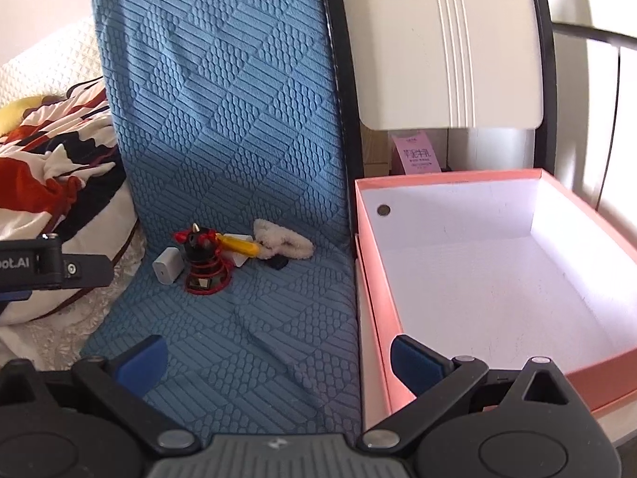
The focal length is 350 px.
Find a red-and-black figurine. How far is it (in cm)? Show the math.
Pixel: (209, 275)
Edge pixels: (196, 223), (212, 294)
Size in pixels = √((212 - 196)² + (294 - 223)²) = 73 px
True size ≈ 10.3 cm
Depth = focal length · true size / size in pixels = 350 · 10.3 / 73 = 49.4 cm
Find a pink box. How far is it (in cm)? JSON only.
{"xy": [502, 268], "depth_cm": 43.2}
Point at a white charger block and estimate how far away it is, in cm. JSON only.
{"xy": [170, 264], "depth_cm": 50.9}
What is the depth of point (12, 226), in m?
0.353
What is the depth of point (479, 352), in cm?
33.6
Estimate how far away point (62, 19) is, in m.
1.100
